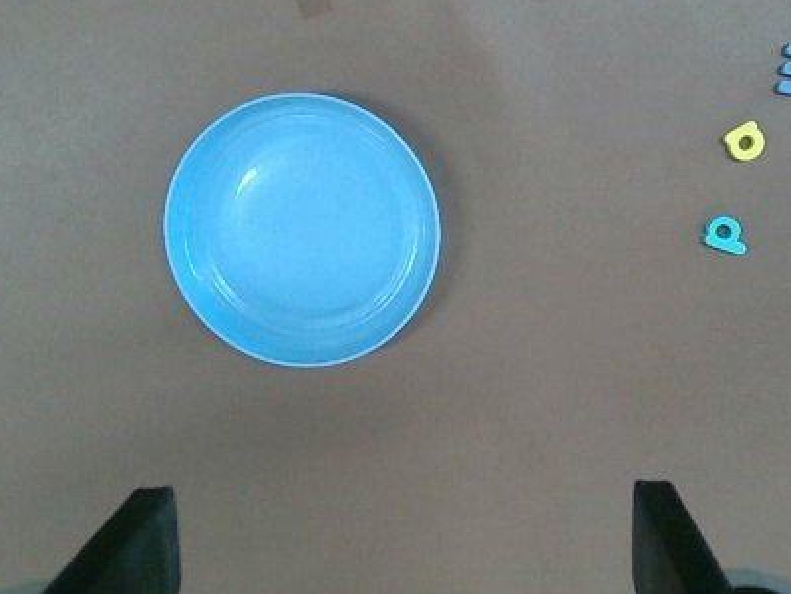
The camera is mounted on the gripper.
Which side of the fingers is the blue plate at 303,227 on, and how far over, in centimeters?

10.4 cm left.

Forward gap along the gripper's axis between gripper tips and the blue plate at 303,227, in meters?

0.406 m.

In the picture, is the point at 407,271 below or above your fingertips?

Above.

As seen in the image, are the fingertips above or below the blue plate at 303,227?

Below.

